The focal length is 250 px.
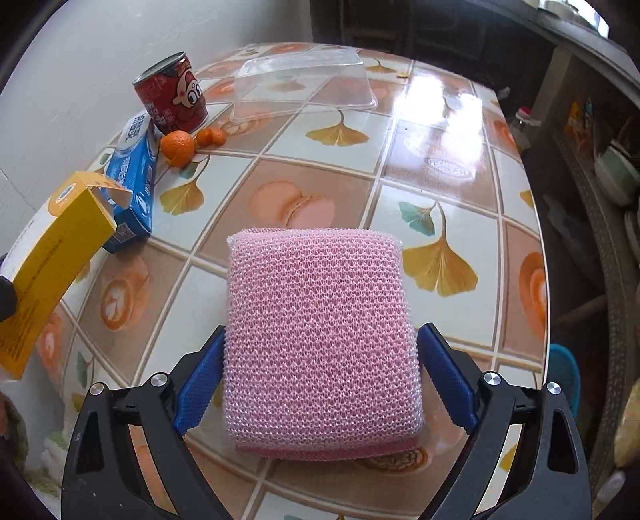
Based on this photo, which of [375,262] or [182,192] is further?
[182,192]

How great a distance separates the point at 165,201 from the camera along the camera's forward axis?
0.173 m

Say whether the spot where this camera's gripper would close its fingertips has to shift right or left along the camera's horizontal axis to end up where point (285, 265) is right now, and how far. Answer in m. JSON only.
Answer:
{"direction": "left", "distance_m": 0.019}

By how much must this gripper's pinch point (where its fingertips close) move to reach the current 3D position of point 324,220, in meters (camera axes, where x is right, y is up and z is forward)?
(-0.003, 0.064, 0.024)

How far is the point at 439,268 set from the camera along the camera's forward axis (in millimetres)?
133

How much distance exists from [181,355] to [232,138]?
19.6 cm

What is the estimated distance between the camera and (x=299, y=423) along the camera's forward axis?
7.8 centimetres

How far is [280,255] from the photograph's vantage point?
10.7 cm

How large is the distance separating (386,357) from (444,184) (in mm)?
138

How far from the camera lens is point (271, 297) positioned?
9.9 centimetres

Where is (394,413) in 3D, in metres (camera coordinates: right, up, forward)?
(0.025, -0.057, 0.079)

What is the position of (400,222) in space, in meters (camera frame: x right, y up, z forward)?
(0.046, 0.027, 0.149)

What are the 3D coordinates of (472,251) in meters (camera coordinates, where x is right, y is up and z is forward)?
(0.093, 0.009, 0.137)

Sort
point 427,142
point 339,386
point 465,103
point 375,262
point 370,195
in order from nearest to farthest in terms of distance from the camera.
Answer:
1. point 339,386
2. point 375,262
3. point 370,195
4. point 427,142
5. point 465,103

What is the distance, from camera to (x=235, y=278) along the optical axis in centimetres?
10.5

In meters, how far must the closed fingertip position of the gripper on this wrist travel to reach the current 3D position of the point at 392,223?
0.076

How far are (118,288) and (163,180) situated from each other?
110 millimetres

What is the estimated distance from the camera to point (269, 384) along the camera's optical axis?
0.279ft

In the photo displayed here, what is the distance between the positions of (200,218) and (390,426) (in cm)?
17.3

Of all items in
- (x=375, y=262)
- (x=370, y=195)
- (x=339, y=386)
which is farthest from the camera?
(x=370, y=195)

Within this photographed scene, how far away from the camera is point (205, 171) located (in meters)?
0.185

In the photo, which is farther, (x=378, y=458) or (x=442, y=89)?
(x=442, y=89)

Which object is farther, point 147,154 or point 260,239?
point 147,154

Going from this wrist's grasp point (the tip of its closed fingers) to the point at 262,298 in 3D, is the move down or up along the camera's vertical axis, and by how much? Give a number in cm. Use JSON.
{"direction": "up", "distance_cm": 2.2}

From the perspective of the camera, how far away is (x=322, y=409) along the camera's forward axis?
0.080 m

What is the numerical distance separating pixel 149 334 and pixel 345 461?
0.137 metres

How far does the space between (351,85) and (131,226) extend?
241 millimetres
